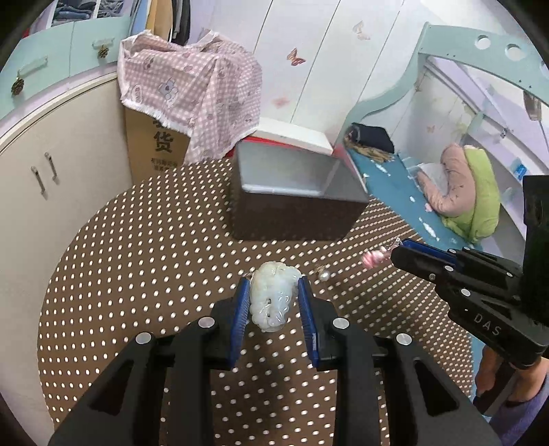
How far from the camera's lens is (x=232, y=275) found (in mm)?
196

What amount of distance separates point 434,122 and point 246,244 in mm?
1934

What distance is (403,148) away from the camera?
1475 millimetres

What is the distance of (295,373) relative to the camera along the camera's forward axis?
148 millimetres

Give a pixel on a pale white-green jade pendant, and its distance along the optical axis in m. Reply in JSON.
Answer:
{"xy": [272, 295], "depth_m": 0.121}

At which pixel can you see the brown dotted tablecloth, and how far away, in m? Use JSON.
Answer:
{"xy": [155, 274], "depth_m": 0.172}

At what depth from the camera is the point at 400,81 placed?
1.06 meters

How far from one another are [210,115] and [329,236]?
0.66m

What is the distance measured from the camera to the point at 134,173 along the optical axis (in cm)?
92.4

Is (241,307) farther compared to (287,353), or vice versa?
(287,353)

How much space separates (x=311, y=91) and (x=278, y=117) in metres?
0.32

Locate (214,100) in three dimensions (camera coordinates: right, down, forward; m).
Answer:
(-0.217, -0.467, 0.643)

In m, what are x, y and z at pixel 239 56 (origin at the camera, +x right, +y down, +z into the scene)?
(-0.183, -0.894, 0.812)

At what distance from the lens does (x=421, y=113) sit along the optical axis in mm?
1214

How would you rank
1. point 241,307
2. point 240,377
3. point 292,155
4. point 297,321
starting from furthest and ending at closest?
point 292,155, point 297,321, point 240,377, point 241,307

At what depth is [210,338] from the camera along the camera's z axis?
71 mm

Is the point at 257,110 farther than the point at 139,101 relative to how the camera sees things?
Yes

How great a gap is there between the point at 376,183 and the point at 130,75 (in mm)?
1319

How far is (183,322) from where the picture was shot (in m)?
0.15
